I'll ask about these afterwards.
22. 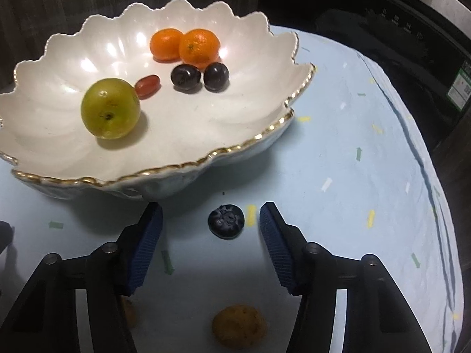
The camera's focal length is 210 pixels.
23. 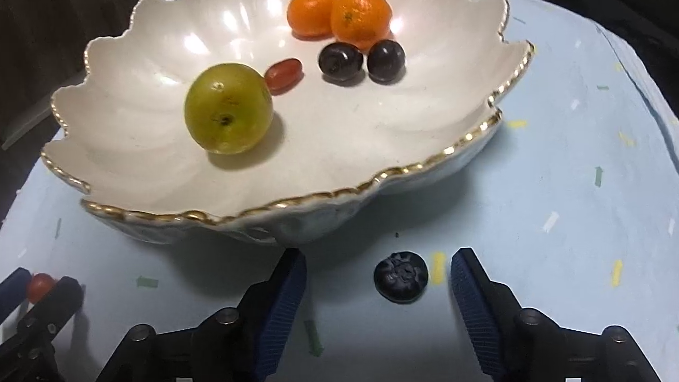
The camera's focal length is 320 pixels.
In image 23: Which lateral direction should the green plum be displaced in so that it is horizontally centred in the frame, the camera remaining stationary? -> right
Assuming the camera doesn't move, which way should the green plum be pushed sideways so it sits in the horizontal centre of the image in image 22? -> right
